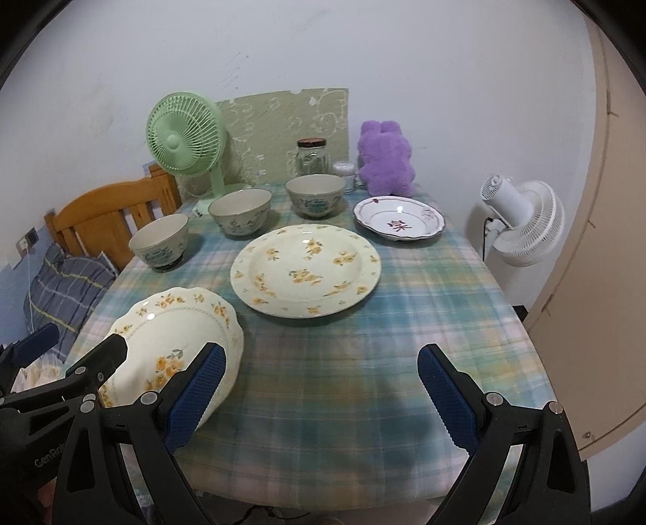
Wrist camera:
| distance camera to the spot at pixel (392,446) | 18.1 cm |
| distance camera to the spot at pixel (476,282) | 34.1 cm |
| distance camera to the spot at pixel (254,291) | 30.0 cm |
